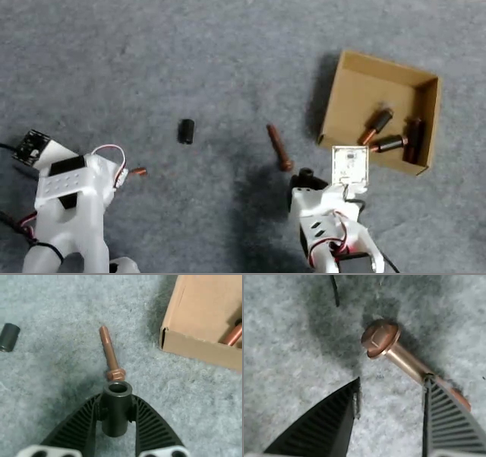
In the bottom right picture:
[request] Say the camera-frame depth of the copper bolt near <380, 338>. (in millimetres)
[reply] It's roughly 109 millimetres from the lens.
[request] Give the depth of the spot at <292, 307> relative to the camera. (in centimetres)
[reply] It's 11.1 centimetres away.
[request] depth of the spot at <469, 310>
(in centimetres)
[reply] Roughly 11.8 centimetres.
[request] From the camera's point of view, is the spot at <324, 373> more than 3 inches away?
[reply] yes
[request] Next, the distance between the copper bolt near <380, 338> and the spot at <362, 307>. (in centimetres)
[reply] Looks like 1.8 centimetres.
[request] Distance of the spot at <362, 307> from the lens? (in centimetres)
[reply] 11.4 centimetres from the camera.
